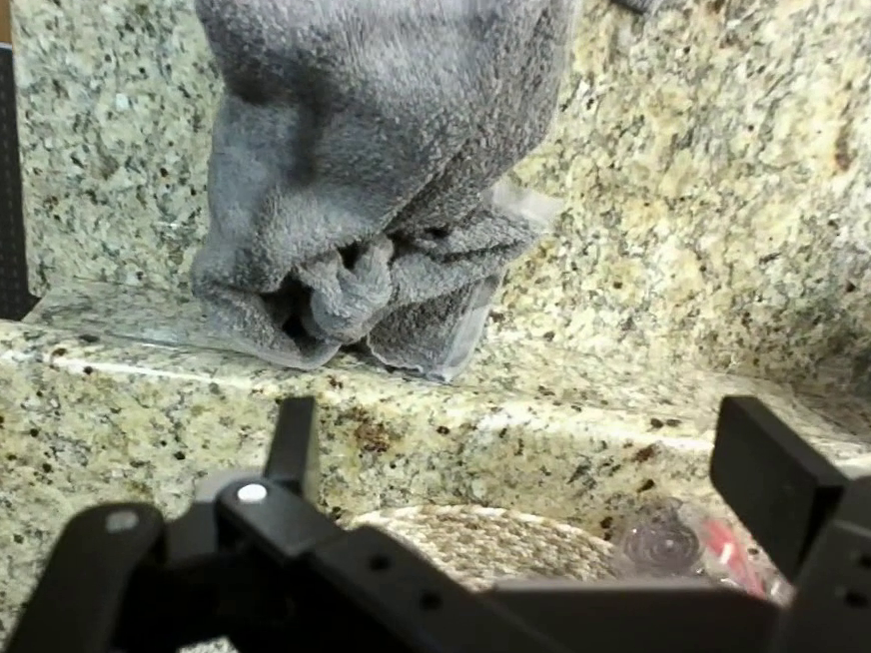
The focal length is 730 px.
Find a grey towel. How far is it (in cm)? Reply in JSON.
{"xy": [380, 143], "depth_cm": 30.6}
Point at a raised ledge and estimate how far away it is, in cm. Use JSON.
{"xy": [160, 412], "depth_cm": 41.2}
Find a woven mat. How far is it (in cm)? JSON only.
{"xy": [484, 536], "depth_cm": 45.4}
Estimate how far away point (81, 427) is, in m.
0.42
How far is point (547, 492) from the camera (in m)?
0.44
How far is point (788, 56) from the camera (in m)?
0.43
